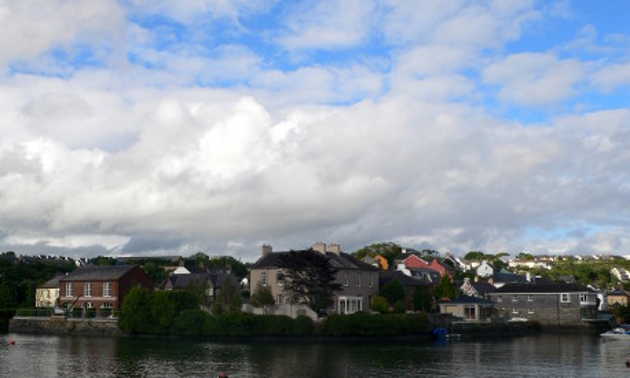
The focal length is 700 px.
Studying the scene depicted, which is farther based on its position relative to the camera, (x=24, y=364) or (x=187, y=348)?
(x=187, y=348)

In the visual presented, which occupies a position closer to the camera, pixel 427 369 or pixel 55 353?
pixel 427 369

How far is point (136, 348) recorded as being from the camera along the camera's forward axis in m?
75.7

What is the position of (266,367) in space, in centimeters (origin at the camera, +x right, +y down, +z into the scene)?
(-404, 1480, 5726)

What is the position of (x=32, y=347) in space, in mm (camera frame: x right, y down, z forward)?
(-31929, 17898, 77450)

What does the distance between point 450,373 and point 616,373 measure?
566 inches

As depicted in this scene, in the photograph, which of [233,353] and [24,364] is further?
[233,353]

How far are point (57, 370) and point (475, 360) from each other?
38.0 meters

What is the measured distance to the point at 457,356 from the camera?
7096 centimetres

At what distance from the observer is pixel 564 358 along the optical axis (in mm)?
71766

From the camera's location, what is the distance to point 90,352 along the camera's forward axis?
70.4 metres

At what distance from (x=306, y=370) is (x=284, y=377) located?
16.6 feet

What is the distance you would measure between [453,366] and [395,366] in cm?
535

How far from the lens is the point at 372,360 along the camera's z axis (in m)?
64.4

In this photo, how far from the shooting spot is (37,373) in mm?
51949

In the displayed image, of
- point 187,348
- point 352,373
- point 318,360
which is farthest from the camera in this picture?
point 187,348

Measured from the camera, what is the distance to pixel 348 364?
198 ft

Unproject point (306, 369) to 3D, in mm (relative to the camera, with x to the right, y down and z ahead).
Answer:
(-732, 14699, 56526)

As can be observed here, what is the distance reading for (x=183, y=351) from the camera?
237 feet

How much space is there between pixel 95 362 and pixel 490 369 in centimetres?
3422

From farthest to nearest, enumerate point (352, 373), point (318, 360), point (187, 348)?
1. point (187, 348)
2. point (318, 360)
3. point (352, 373)

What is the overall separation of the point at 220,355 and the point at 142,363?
10365mm

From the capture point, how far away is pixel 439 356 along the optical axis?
70.5 m
